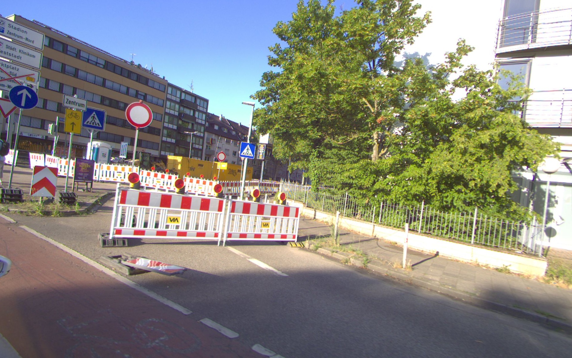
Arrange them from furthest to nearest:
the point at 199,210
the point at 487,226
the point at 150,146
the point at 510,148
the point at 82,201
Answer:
the point at 150,146 → the point at 82,201 → the point at 487,226 → the point at 510,148 → the point at 199,210

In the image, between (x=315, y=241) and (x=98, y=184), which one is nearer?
(x=315, y=241)

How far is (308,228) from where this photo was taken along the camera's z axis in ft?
33.8

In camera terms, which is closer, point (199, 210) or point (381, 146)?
point (199, 210)

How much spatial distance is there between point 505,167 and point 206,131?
6787 cm

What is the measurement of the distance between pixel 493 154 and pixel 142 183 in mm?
20743

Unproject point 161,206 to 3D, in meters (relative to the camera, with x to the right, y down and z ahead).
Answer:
(-2.49, 0.37, 5.80)

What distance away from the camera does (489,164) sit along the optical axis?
8.05 meters

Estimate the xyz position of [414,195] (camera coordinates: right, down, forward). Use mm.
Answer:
(4013, 261, 9273)

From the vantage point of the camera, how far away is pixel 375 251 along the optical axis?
7.86 metres

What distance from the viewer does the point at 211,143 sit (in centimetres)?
7162

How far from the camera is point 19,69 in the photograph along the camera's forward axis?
38.0 ft

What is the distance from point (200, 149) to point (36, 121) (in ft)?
103

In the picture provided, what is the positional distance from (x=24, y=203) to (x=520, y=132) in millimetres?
12405

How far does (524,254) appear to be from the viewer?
25.5 ft

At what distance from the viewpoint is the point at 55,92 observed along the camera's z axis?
1698 inches

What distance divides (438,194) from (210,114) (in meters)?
77.1

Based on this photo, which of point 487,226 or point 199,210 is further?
point 487,226

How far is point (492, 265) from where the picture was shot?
733 cm

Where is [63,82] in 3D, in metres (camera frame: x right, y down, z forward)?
(-33.37, -14.97, 43.74)

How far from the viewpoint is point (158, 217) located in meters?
9.20

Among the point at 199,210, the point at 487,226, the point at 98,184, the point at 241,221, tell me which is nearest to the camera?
the point at 199,210

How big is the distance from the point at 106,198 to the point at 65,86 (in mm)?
44257
